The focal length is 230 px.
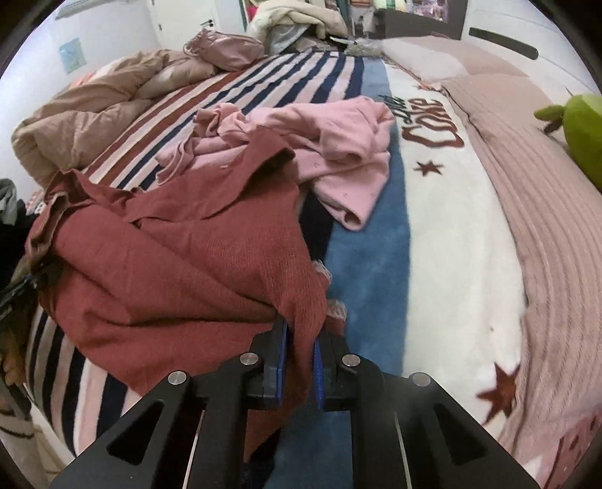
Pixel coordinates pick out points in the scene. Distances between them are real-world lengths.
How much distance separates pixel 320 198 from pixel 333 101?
0.287 m

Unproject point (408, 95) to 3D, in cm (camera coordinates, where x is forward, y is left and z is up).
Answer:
(36.5, -24.3, 34.7)

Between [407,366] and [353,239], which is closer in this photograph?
[407,366]

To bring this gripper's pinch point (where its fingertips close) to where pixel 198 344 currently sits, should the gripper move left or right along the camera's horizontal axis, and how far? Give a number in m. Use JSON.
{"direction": "left", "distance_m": 0.059}

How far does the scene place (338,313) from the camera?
0.151m

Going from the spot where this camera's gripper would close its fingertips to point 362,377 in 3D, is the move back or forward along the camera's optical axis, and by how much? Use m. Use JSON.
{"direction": "back", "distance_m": 0.062}

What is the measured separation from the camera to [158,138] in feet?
1.254

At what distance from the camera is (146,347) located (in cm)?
12.2

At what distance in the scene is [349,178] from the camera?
19.9 centimetres

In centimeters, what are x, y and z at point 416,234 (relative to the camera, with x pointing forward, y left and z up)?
(17.8, -10.3, 1.9)

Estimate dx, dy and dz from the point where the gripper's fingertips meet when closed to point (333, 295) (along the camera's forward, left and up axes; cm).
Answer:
(3.2, -2.6, 0.9)

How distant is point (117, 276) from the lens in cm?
13.2

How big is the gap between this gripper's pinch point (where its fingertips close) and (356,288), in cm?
5.5

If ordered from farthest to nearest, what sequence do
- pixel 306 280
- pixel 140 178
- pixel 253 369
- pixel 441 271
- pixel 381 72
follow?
pixel 381 72, pixel 140 178, pixel 441 271, pixel 306 280, pixel 253 369

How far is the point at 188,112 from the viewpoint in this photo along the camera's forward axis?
0.447 metres

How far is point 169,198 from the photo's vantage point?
18.9cm

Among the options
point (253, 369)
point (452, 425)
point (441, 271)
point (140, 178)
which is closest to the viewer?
point (452, 425)

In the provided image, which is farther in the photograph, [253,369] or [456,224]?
[456,224]

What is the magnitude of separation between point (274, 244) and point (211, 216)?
0.222 feet

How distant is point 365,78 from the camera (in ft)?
1.472

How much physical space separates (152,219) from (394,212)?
21.1 cm

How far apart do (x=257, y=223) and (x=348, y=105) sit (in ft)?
0.620

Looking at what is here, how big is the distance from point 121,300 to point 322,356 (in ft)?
0.466

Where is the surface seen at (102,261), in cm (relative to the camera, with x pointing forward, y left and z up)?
(13.7, 15.3, -0.4)

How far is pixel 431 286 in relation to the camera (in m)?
0.153

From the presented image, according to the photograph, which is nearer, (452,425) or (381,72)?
(452,425)

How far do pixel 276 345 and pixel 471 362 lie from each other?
0.459ft
